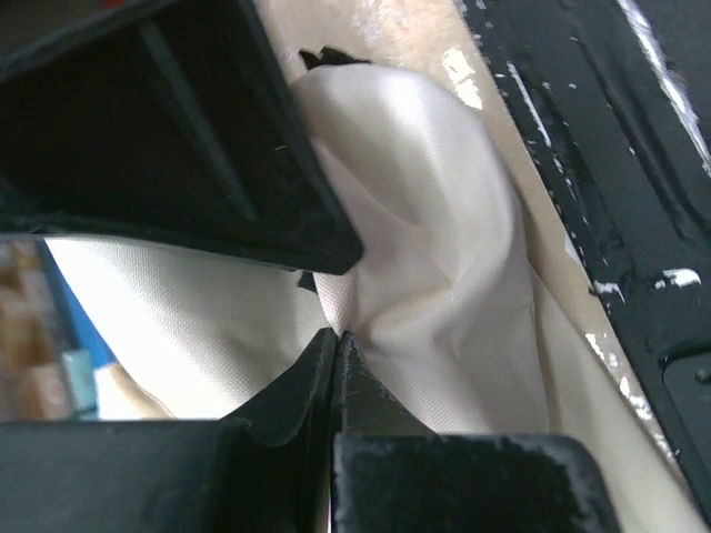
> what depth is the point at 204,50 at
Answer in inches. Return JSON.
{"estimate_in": 3.8}
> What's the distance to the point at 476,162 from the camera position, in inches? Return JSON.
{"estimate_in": 7.0}
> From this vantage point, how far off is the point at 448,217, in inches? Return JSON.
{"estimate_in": 6.8}
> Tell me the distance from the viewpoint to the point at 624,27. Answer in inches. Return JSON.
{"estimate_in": 7.4}
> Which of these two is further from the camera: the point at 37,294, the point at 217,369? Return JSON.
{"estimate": "point at 37,294"}
